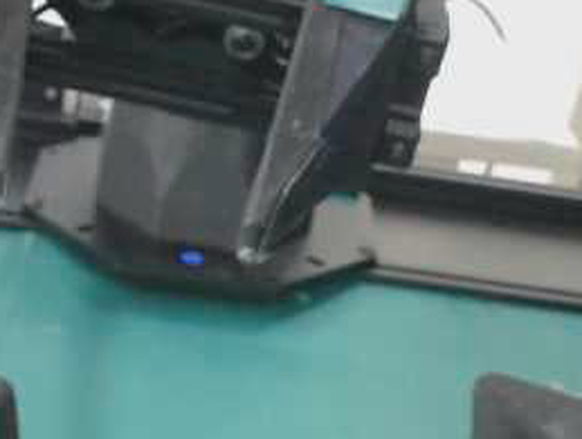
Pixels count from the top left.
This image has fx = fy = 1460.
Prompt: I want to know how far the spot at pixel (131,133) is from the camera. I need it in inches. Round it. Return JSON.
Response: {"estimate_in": 32}

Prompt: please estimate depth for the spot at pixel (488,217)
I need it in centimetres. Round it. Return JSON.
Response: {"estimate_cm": 97}

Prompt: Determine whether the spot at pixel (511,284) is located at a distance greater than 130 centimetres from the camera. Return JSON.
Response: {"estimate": false}

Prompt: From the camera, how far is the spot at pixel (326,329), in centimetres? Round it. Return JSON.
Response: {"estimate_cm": 78}

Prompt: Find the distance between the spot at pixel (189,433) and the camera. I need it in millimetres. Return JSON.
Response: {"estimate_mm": 658}

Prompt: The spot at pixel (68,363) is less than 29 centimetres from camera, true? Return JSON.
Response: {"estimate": false}

